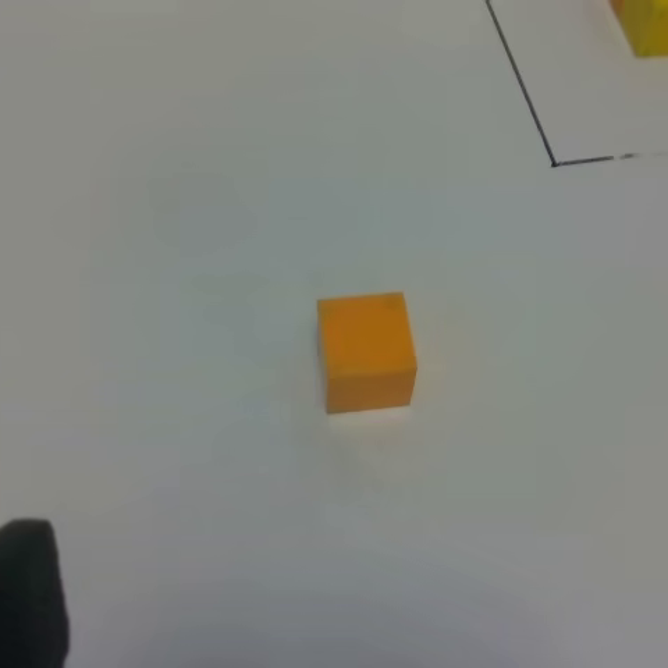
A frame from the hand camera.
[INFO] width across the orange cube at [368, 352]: 3.9 cm
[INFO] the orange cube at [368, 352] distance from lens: 36.0 cm
